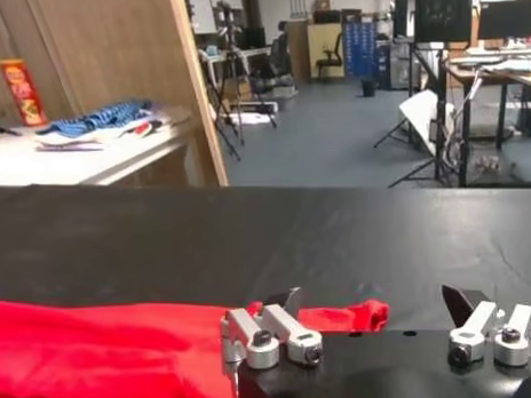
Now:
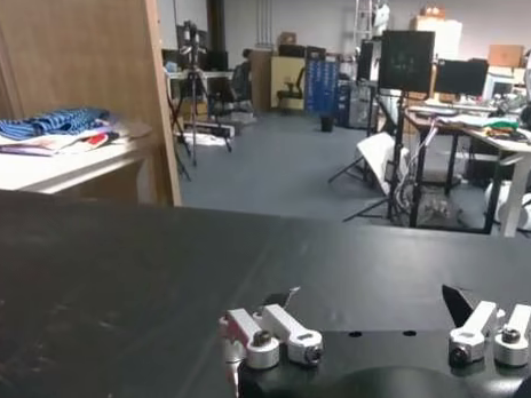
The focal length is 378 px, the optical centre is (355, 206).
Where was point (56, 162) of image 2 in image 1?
[108, 155]
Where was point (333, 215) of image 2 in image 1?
[380, 181]
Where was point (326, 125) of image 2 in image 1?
[368, 89]
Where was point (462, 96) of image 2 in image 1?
[510, 40]
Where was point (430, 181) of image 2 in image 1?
[480, 136]
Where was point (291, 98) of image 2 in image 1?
[330, 67]
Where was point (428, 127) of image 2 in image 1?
[472, 79]
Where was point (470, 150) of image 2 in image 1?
[523, 98]
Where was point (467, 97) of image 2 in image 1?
[516, 41]
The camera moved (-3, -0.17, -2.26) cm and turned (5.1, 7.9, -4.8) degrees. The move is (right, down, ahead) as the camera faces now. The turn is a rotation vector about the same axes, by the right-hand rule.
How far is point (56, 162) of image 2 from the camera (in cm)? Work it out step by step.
Match in image 1: (108, 155)
Lens distortion: small
Corrected for the turn = (108, 155) rotated by (-5.1, -7.9, 4.8) degrees = (34, 161)
Shift in x = 34 - 56 = -22 px
Pixels from centre = 34 - 355 = -321 px
Depth = (focal length · move right - pixels from centre · move ahead) / shift = (378 · (-3) - (-321) · (-2.26)) / (-22) = (-1134 - 725.46) / (-22) = -1859.46 / (-22) = 84.5 cm
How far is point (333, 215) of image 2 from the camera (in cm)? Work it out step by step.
Match in image 1: (380, 181)
Lens distortion: small
Corrected for the turn = (380, 181) rotated by (-5.1, -7.9, 4.8) degrees = (328, 215)
Shift in x = 328 - 333 = -5 px, too small to triangulate
Depth ≈ 274.0 cm
